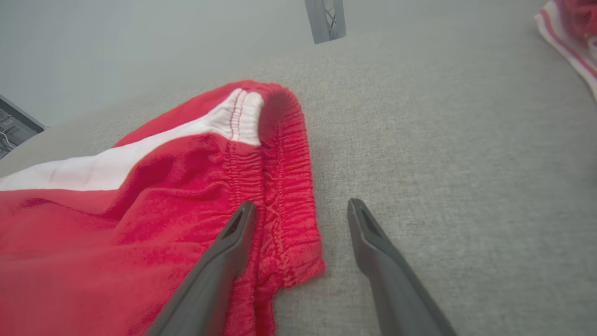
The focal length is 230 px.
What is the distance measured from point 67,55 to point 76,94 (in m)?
0.139

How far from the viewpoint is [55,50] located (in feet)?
1.861

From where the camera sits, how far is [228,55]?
536 mm

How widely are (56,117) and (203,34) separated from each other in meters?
0.698

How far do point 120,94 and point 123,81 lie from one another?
2.28 inches

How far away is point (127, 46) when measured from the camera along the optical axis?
0.546 meters

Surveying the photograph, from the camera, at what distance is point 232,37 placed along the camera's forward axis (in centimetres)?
50.4

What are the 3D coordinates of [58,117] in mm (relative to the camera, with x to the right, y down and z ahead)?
(-839, -235, 769)

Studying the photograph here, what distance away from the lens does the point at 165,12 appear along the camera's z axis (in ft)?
1.568

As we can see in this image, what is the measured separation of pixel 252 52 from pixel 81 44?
443 millimetres

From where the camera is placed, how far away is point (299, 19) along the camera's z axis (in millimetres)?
461

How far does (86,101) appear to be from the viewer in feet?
2.292

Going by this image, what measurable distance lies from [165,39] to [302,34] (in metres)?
0.322

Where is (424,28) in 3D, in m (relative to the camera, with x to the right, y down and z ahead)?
(0.097, -0.120, 0.172)

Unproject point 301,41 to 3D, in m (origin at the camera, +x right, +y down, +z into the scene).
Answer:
(0.006, -0.311, 0.493)

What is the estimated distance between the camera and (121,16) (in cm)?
49.1

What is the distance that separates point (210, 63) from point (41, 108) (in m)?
0.685

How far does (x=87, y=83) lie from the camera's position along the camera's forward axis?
644mm
